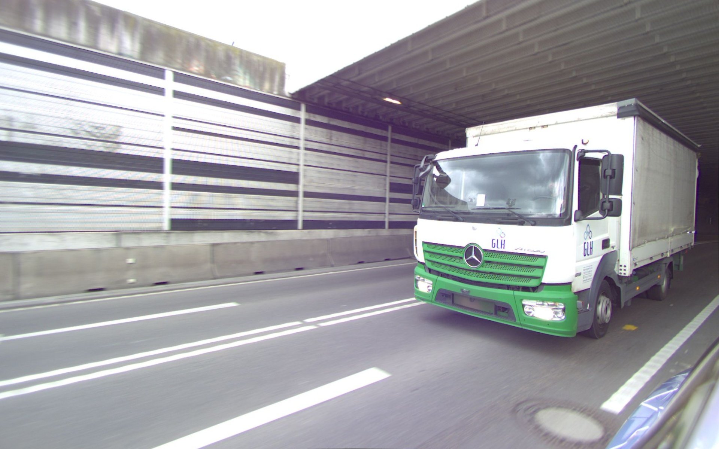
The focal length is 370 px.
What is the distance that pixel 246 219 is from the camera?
437 inches

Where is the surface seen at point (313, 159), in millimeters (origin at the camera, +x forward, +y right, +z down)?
(12445, -1388, -1970)

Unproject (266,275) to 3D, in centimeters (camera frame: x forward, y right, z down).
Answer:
(955, -225, 137)

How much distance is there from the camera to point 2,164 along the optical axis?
7.61 m

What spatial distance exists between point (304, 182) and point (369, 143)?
3249mm

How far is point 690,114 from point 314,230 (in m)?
15.0

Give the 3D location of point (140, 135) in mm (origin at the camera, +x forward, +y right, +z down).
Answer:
(9138, -5266, -1998)

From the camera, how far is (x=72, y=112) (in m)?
8.28

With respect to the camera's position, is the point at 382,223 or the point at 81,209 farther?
the point at 382,223

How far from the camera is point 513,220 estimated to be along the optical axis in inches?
177

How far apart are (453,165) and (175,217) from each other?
24.2 feet

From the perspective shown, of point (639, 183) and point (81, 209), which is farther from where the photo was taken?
point (81, 209)

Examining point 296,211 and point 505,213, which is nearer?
point 505,213

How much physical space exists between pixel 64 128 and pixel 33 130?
1.75 feet

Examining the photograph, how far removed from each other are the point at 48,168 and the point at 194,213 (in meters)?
3.17

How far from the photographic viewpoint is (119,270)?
307 inches

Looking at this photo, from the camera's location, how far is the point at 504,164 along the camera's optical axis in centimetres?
615

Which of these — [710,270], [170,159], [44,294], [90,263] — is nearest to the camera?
[44,294]

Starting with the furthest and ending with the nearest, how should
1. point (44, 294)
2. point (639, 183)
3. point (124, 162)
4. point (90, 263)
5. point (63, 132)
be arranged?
point (124, 162) > point (63, 132) > point (90, 263) > point (44, 294) > point (639, 183)

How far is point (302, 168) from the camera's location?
12.2 metres

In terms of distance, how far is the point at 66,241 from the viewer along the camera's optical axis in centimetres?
829

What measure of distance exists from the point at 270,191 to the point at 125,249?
14.7ft

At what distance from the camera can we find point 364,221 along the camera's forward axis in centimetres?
1397
